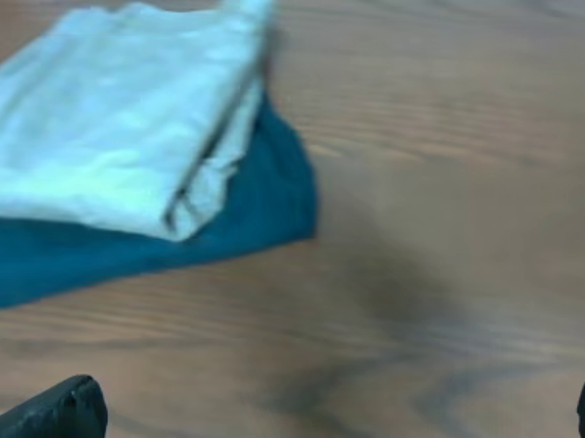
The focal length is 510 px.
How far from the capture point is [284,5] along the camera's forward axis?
0.597 m

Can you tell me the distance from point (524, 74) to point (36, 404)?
532 millimetres

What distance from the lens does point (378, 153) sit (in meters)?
0.459

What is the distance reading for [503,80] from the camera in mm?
497

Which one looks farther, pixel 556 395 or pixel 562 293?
pixel 562 293

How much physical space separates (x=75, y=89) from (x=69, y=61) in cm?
4.8

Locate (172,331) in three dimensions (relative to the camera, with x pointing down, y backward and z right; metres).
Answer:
(0.083, -0.385, -0.088)

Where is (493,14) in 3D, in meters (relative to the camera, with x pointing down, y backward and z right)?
(-0.233, -0.556, 0.229)

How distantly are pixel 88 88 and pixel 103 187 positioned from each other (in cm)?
15.9

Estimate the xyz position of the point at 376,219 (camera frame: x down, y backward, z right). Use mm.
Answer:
(0, -421, 71)

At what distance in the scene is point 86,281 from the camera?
0.403 meters

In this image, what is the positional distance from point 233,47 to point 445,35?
24.4 cm

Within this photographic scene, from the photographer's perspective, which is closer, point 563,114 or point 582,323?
point 582,323

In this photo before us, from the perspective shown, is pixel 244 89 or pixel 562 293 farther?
pixel 244 89

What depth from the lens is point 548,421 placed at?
0.320 metres

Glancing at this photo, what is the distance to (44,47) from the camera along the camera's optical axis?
525mm

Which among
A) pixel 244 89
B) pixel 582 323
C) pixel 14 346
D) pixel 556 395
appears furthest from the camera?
pixel 244 89

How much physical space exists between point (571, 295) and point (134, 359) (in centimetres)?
32.8

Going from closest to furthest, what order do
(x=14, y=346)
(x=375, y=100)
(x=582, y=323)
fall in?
1. (x=582, y=323)
2. (x=14, y=346)
3. (x=375, y=100)

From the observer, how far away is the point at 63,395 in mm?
87

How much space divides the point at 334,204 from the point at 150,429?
0.716ft

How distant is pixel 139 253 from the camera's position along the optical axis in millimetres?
393

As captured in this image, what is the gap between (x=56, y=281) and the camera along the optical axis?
39.7cm
